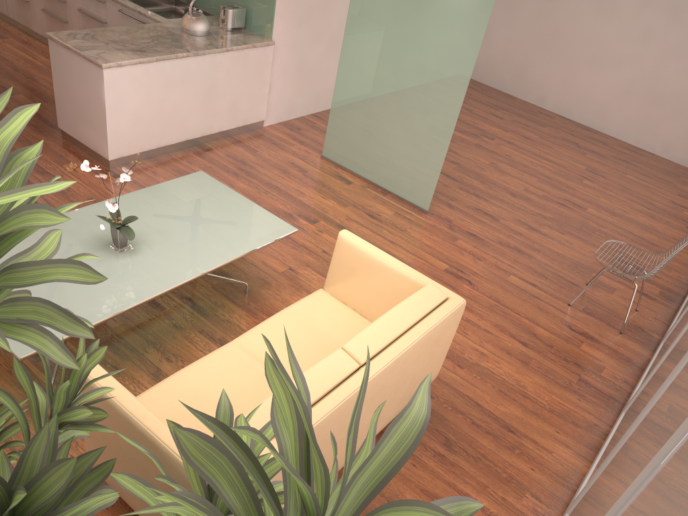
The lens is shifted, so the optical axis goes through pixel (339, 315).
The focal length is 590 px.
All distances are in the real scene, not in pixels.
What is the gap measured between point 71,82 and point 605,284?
15.9 feet

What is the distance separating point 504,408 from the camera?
3.76 m

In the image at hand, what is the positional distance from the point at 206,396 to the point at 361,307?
1.14 metres

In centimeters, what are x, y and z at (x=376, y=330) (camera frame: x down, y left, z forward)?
(7, -17, 280)

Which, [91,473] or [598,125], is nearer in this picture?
[91,473]

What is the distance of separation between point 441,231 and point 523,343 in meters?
1.50

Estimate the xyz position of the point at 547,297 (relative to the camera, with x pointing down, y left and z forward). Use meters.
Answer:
(-0.15, -1.70, 4.87)

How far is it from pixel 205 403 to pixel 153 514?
1.81 ft

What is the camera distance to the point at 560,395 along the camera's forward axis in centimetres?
397

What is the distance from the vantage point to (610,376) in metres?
4.22

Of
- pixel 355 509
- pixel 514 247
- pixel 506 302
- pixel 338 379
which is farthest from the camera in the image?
pixel 514 247

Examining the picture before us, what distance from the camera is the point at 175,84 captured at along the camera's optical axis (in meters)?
5.18

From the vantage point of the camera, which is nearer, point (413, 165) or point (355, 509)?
point (355, 509)

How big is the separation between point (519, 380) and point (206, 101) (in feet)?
12.5

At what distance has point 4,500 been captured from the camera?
1.25 metres

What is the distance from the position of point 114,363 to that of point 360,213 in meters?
2.72

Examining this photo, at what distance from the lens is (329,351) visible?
3252 millimetres

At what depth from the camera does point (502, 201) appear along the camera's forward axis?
6.11 meters

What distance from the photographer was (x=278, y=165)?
5784 mm

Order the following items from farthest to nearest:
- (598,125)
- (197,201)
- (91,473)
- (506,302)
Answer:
(598,125) → (506,302) → (197,201) → (91,473)

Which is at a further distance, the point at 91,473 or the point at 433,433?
the point at 433,433

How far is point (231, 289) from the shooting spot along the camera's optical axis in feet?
13.7

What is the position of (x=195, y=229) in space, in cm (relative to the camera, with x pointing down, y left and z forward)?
(-53, 89, 366)
